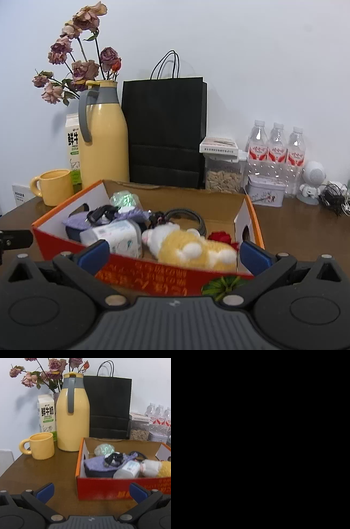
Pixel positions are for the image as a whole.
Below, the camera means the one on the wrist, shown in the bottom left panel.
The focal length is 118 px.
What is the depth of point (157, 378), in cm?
51.6
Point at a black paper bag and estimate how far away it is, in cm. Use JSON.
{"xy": [108, 407], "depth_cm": 52.6}
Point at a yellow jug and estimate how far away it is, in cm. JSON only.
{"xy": [73, 418], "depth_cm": 41.1}
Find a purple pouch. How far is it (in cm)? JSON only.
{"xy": [97, 466], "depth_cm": 28.5}
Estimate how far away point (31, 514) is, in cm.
5.6
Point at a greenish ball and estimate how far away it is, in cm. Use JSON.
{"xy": [104, 449], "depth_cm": 38.1}
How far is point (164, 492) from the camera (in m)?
0.249
